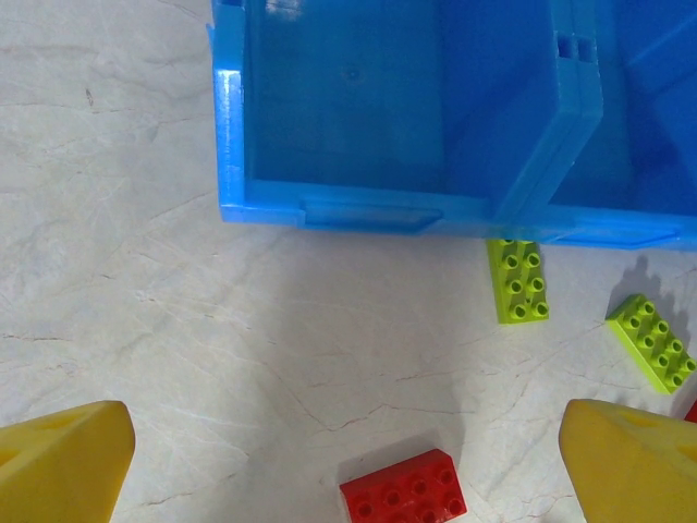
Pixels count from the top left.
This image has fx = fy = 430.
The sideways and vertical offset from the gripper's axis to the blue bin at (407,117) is 1.7 in to the right and 1.4 in up.
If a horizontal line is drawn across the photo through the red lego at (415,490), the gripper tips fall above it.
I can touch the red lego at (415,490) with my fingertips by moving 1.5 in to the right, 5.5 in down and 3.3 in forward.
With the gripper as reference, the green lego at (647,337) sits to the right.
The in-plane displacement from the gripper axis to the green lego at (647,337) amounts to 8.1 in to the right and 3.8 in down.
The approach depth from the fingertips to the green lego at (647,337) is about 6.5 in.
